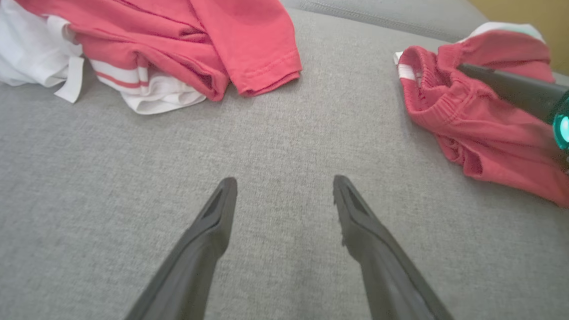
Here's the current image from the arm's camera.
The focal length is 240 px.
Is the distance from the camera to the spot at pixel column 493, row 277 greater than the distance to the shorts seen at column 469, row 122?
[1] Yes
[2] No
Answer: 2
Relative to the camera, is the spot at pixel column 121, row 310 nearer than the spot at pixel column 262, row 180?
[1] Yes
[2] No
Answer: 1
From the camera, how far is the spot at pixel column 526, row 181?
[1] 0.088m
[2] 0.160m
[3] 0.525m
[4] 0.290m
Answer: 2
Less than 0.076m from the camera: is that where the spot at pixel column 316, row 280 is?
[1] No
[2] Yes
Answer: 1
